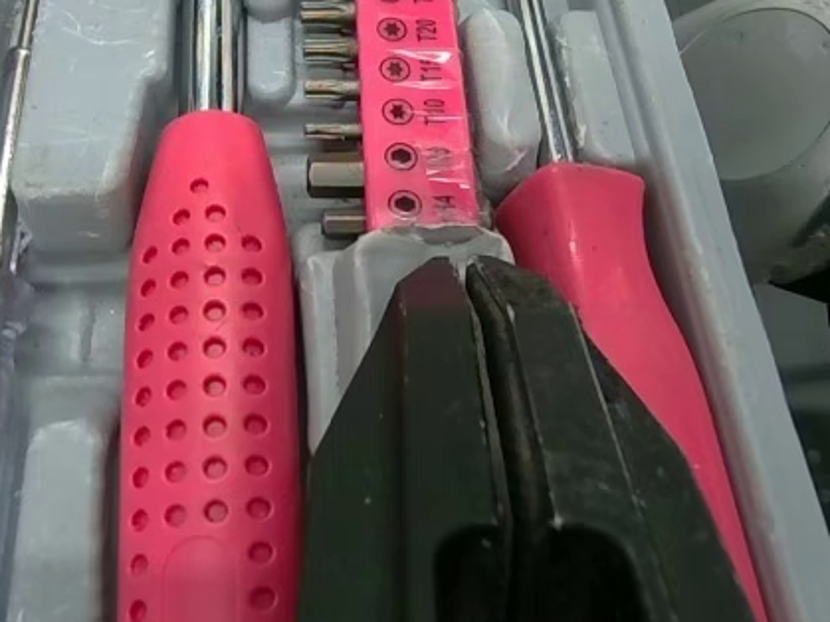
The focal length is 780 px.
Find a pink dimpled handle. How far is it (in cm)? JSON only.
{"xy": [210, 482], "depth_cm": 8.7}
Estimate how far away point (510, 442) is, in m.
0.06
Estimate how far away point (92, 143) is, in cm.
10.9
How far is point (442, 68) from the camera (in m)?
0.12
